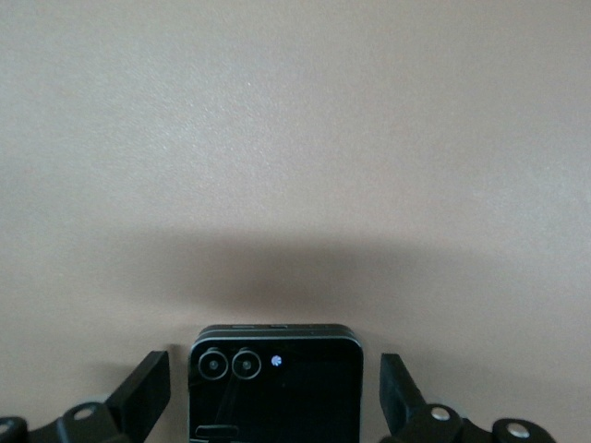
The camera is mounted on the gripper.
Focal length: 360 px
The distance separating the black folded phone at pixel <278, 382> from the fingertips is 26 mm.
